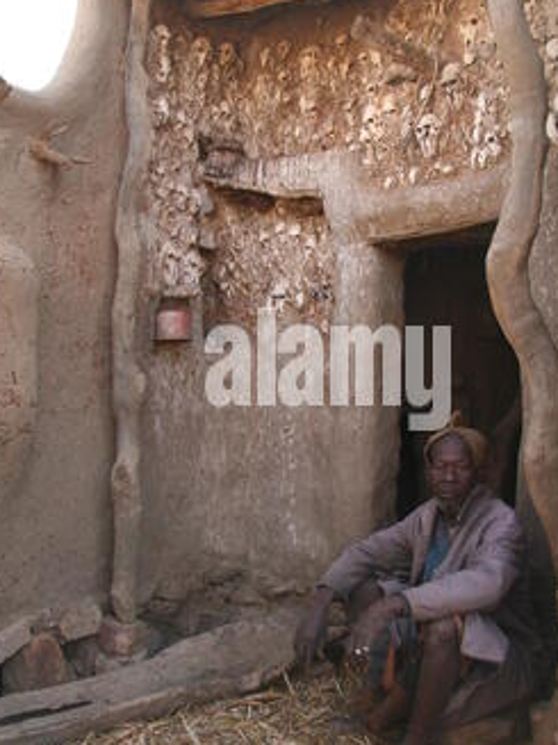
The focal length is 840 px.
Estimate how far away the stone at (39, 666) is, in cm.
408.8
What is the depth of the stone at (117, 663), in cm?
434.0
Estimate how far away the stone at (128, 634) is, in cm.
441.0
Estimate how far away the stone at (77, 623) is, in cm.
436.3
